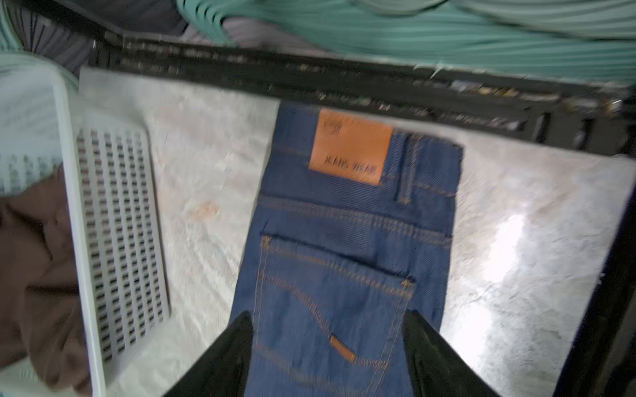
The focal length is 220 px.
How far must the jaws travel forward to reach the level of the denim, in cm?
About 12.8 cm.
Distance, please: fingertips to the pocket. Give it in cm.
About 16.6 cm.
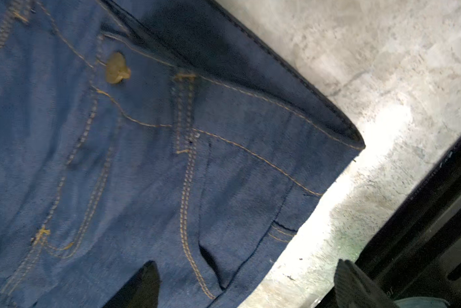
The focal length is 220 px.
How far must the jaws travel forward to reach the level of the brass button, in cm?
About 10.5 cm.
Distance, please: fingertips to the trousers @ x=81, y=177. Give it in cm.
About 17.1 cm.
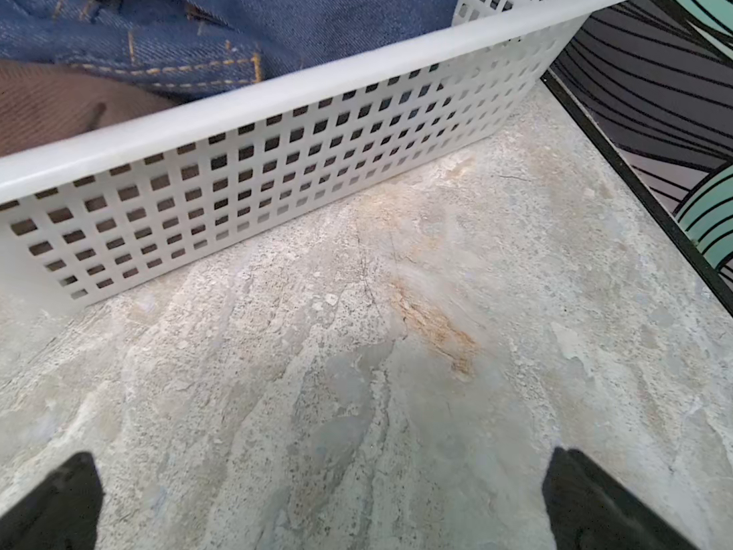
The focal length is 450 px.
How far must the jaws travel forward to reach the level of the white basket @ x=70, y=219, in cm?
About 7.1 cm.
